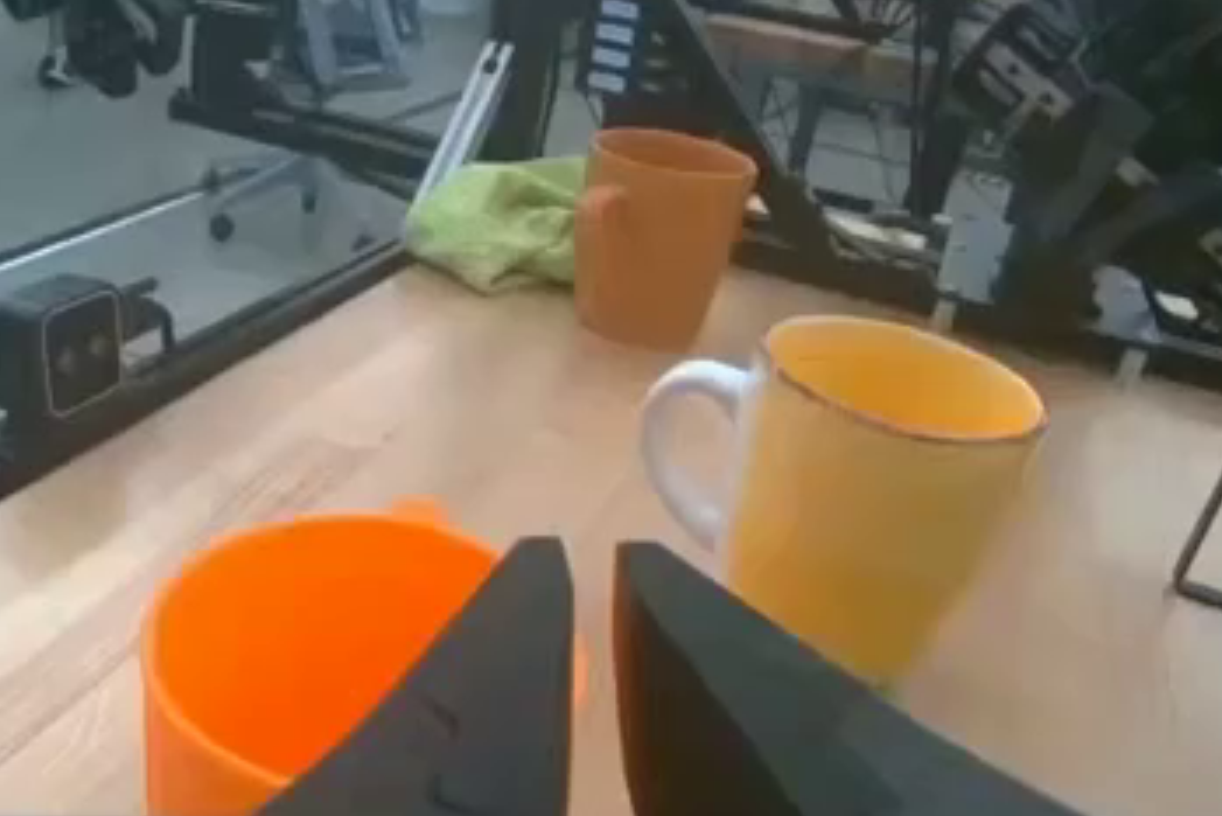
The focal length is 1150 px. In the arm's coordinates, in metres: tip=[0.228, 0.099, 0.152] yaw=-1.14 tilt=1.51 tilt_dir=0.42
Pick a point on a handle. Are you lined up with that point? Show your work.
Handle: pixel (698, 509)
Where the gripper would land if it went straight down: below the picture
Gap right in the picture ≈ 0.089 m
Gap up in the picture ≈ 0.253 m
Picture right, in the arm's axes = (cos(yaw), sin(yaw)) = (cos(-1.14), sin(-1.14)) = (0.418, -0.909)
Picture up, in the arm's axes = (-sin(yaw), cos(yaw)) = (0.909, 0.418)
Move = gap right × picture right + gap up × picture up = 0.089 × (0.418, -0.909) + 0.253 × (0.909, 0.418) = (0.267, 0.025) m
New position = tip + move = (0.228, 0.099) + (0.267, 0.025) = (0.495, 0.124) m
Distance to move = √(0.267² + 0.025²) = 0.268 m
Lined up (within 0.02 m)? 0.268 ≥ 0.02, so no
